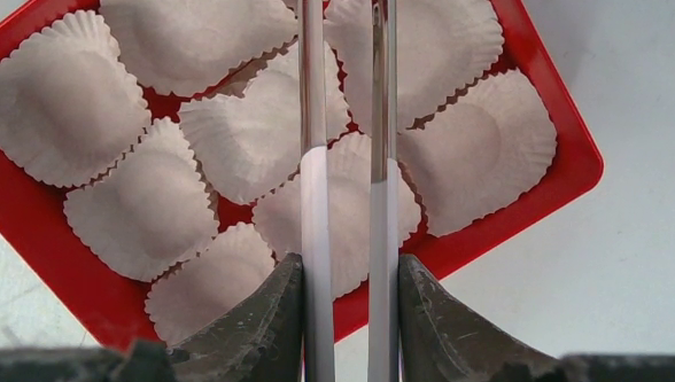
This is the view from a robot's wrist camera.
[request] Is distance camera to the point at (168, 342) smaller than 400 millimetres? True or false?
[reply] true
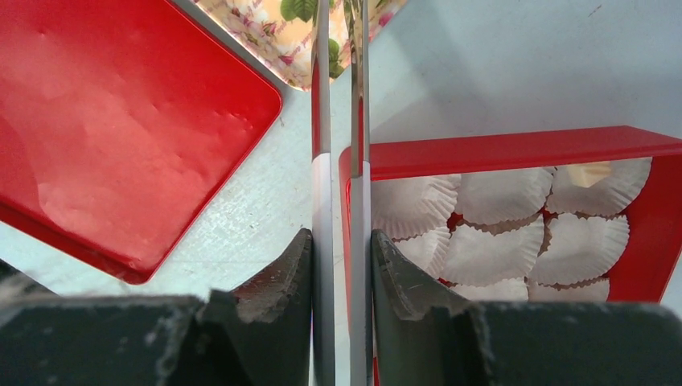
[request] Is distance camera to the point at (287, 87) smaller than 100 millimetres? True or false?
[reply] false
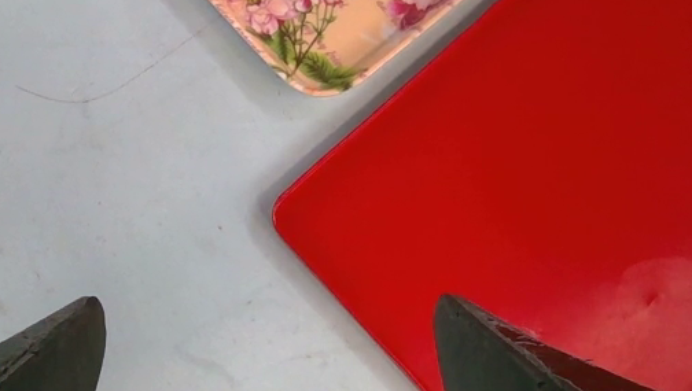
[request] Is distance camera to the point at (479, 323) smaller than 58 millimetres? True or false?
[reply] false
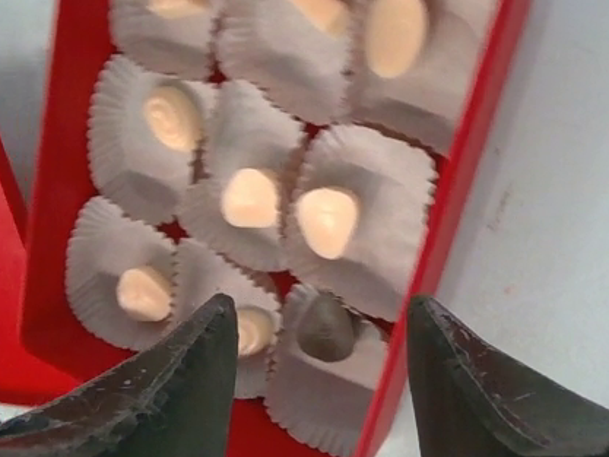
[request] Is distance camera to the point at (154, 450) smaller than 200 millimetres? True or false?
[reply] true
